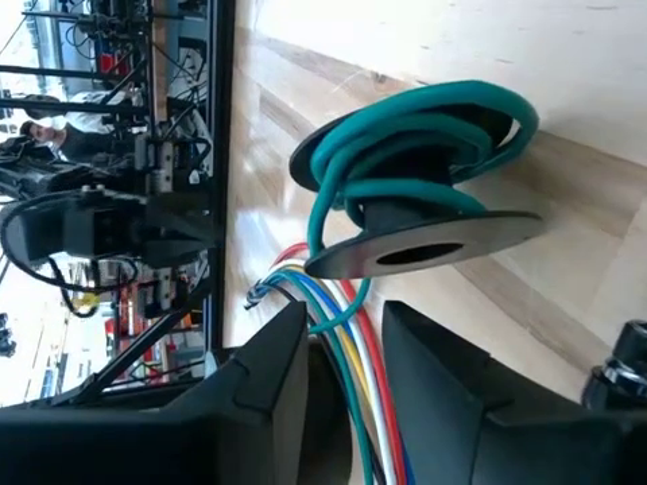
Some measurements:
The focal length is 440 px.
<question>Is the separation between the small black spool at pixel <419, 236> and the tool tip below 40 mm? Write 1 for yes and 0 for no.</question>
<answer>1</answer>
